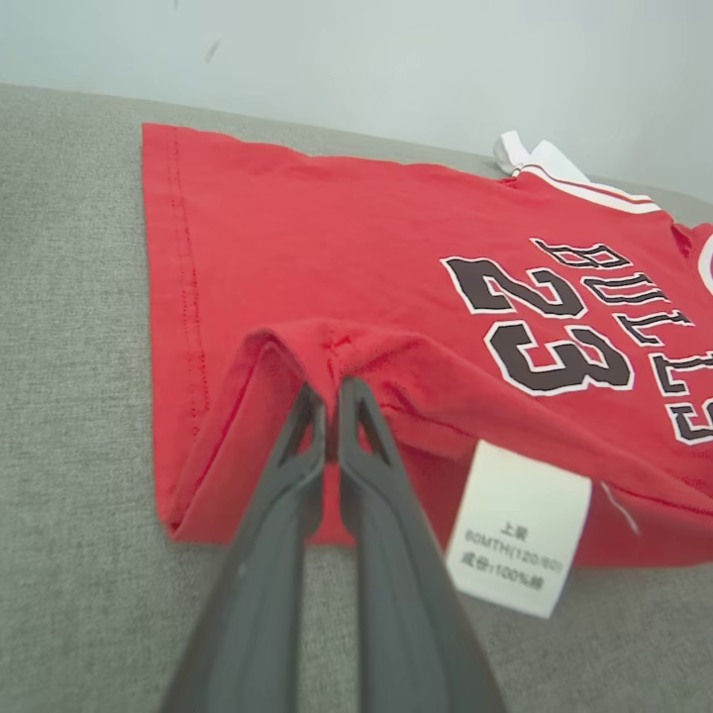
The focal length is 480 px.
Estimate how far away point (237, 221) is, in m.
0.223
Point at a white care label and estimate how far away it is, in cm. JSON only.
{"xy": [527, 498], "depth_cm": 10.6}
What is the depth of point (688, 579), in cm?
17.4
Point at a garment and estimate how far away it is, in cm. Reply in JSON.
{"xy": [549, 323], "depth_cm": 23.3}
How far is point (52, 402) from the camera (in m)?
0.144
